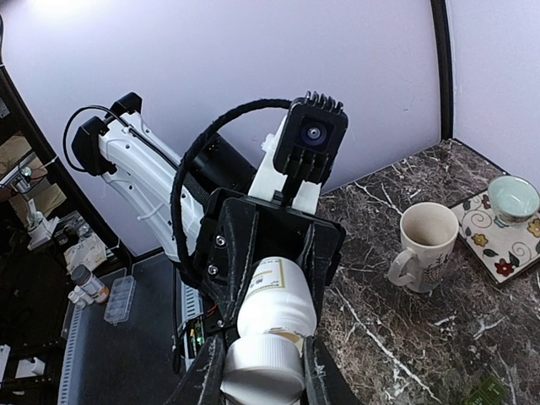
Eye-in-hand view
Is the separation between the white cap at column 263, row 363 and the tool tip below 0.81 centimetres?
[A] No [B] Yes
A
